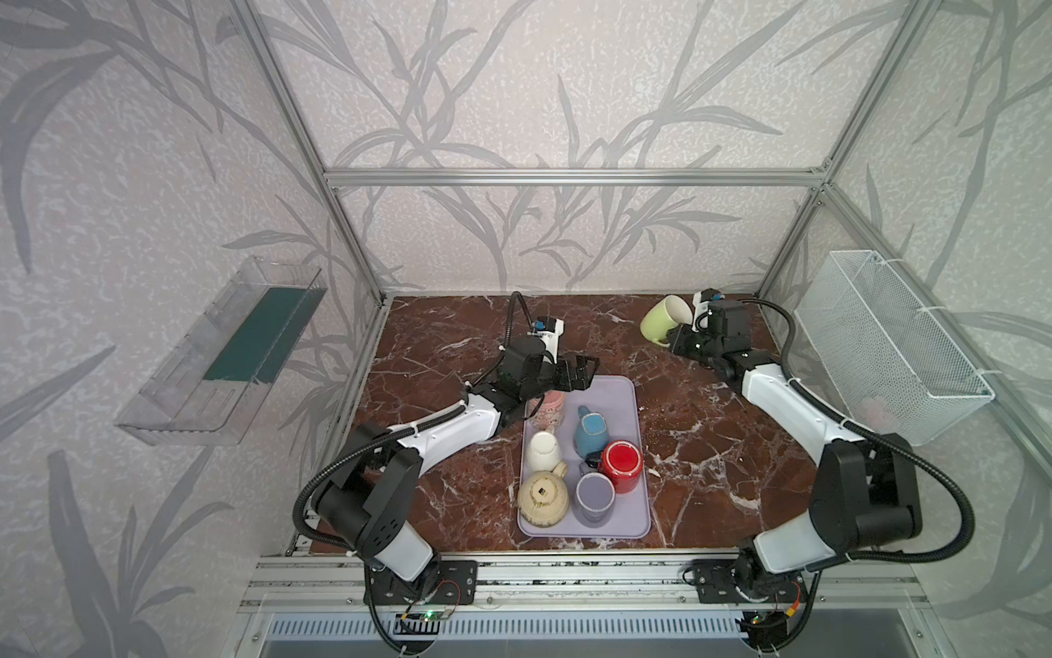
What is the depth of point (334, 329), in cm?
105.8
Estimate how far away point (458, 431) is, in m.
0.556
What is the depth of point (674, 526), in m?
0.822
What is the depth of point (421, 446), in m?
0.489
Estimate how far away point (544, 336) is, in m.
0.782
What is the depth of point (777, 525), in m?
0.609
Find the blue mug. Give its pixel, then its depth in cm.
(592, 434), 83.6 cm
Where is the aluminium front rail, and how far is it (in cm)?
(301, 582), 76.1 cm
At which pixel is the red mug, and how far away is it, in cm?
(622, 461), 82.5 cm
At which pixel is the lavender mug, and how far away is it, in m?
(595, 492), 0.779 m
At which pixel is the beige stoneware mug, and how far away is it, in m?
(543, 495), 0.771 m
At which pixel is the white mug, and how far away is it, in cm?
(543, 450), 81.5 cm
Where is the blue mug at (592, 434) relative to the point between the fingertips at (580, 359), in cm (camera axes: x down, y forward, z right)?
15.2, -3.0, 2.2
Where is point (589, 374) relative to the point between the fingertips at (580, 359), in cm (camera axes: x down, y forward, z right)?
2.4, -6.8, 1.4
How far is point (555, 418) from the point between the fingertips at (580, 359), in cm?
15.4
